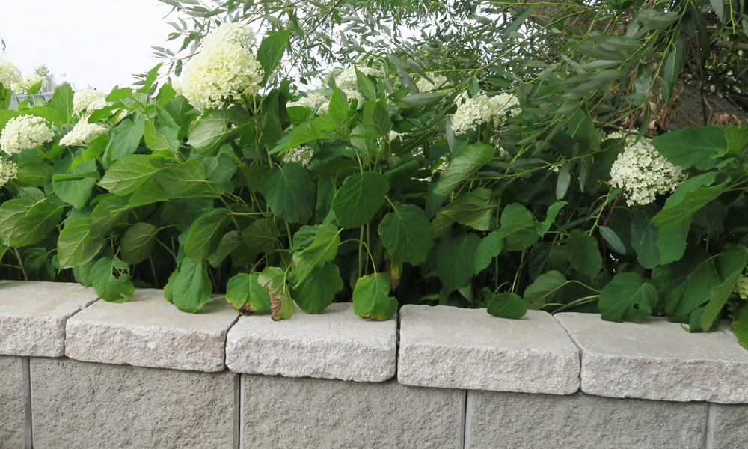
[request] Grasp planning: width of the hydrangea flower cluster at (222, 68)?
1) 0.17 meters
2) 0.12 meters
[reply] 1
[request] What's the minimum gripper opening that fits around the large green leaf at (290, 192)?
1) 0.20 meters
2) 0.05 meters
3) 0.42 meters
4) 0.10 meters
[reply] 4
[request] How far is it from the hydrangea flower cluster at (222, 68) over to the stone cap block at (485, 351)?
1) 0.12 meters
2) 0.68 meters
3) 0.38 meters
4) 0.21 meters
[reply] 2
